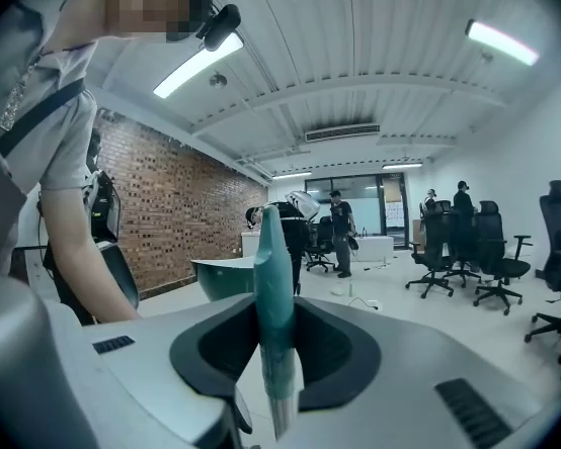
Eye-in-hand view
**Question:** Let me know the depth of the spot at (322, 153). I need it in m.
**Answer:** 3.671 m

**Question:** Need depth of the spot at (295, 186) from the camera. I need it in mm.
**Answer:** 4960 mm

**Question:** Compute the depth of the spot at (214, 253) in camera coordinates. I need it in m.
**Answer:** 2.913 m

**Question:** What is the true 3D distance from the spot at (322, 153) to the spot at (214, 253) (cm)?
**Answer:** 353.2 cm

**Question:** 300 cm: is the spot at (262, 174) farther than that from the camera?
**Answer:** yes

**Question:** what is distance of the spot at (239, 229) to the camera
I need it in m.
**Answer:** 3.773 m

